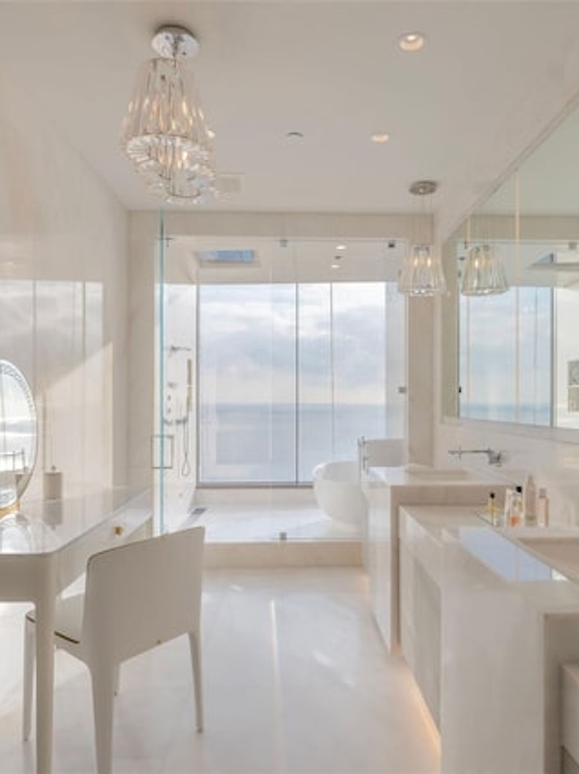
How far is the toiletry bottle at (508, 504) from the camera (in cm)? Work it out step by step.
Endpoints: (510, 488), (505, 525)
True size: about 14.1 cm
Apparent size = sqrt((510 - 505)^2 + (525 - 488)^2) = 37 px
Focal length: about 570 px
Distance from the camera = focal length * true size / apparent size = 570 * 14.1 / 37 = 217.2 cm
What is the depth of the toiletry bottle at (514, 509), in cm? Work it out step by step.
Endpoints: (516, 486), (515, 527)
True size: about 14.8 cm
Apparent size = sqrt((516 - 515)^2 + (527 - 486)^2) = 41 px
Distance from the camera = focal length * true size / apparent size = 570 * 14.8 / 41 = 205.8 cm
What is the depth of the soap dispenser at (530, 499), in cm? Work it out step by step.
Endpoints: (529, 473), (531, 526)
True size: about 19.3 cm
Apparent size = sqrt((531 - 529)^2 + (526 - 473)^2) = 53 px
Distance from the camera = focal length * true size / apparent size = 570 * 19.3 / 53 = 207.6 cm
